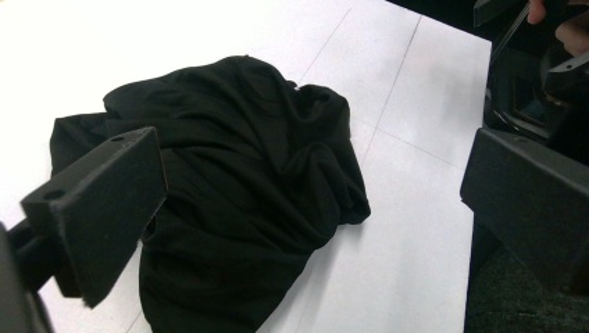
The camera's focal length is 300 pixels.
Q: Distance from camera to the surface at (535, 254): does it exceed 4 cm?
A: Yes
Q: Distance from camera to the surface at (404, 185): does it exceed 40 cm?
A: No
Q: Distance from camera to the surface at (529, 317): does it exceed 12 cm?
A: Yes
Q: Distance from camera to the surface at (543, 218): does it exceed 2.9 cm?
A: Yes
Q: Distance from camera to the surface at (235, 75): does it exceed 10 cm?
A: Yes
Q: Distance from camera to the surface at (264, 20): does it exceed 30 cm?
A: Yes
